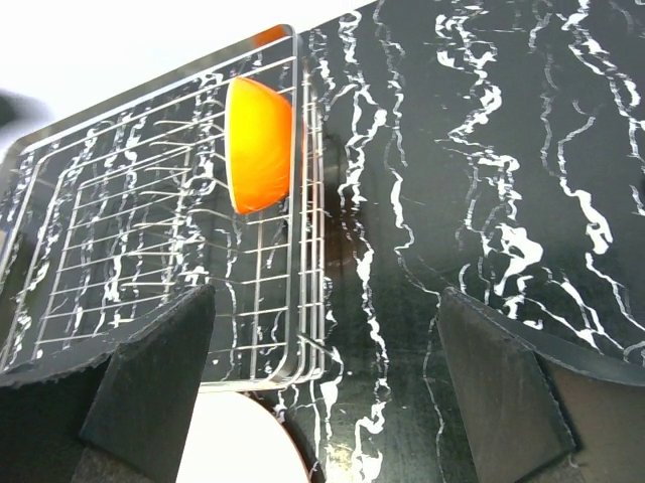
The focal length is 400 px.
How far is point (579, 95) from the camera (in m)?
0.328
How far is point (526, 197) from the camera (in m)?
0.314
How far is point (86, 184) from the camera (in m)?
0.587
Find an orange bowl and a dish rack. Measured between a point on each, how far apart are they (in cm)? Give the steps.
Orange bowl: at (258, 115), depth ≈ 29.8 cm
Dish rack: at (119, 220), depth ≈ 52.0 cm
Difference across the image ≈ 23.3 cm
Depth difference = 52.0 - 29.8 = 22.2 cm
Distance = √(difference across the image² + depth difference²) = √(23.3² + 22.2²) = 32.2 cm
